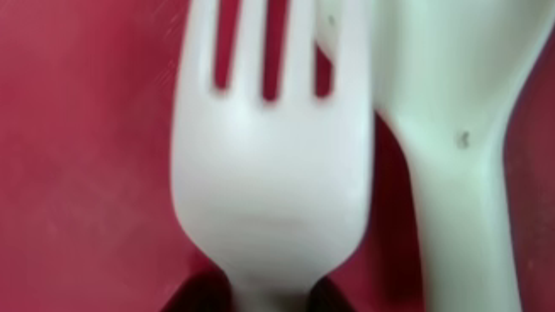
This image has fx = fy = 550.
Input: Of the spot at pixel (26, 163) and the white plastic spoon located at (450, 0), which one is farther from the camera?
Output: The spot at pixel (26, 163).
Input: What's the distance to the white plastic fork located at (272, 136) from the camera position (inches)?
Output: 2.8 in.
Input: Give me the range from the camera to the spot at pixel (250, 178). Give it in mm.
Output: 74 mm.
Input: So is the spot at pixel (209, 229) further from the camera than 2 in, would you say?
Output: Yes.
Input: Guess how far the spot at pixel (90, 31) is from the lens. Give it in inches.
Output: 3.0 in.
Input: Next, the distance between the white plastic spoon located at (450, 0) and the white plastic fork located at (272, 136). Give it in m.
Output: 0.028 m.
